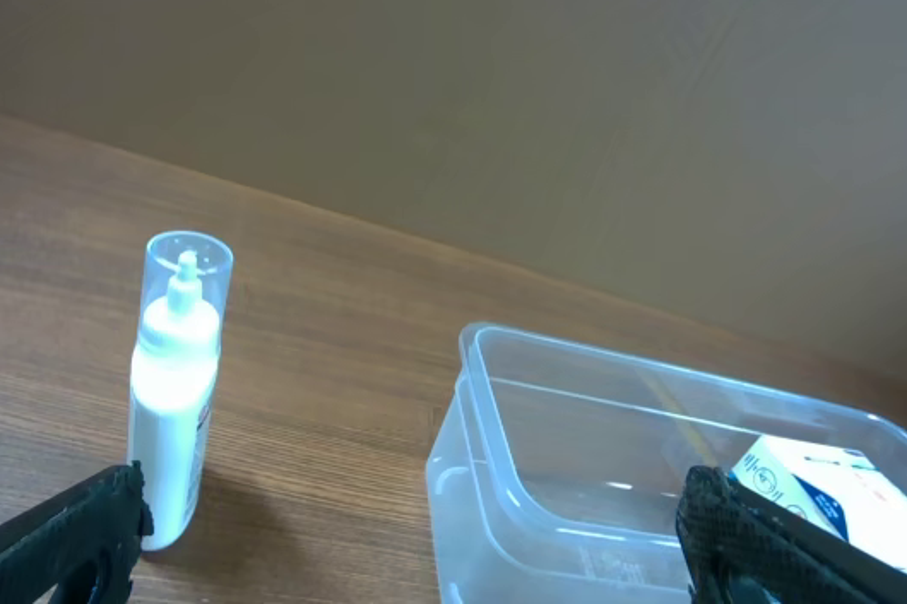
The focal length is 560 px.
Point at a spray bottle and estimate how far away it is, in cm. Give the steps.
Pixel: (177, 408)
Opposite edges: (131, 386), (212, 397)
Apparent size = √((212 - 131)² + (397 - 386)²) = 82 px
True size ≈ 2.9 cm
Depth = focal length · true size / apparent size = 560 · 2.9 / 82 = 19.8 cm
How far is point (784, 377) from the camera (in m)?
0.62
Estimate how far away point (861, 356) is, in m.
0.72
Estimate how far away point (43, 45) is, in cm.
50.8
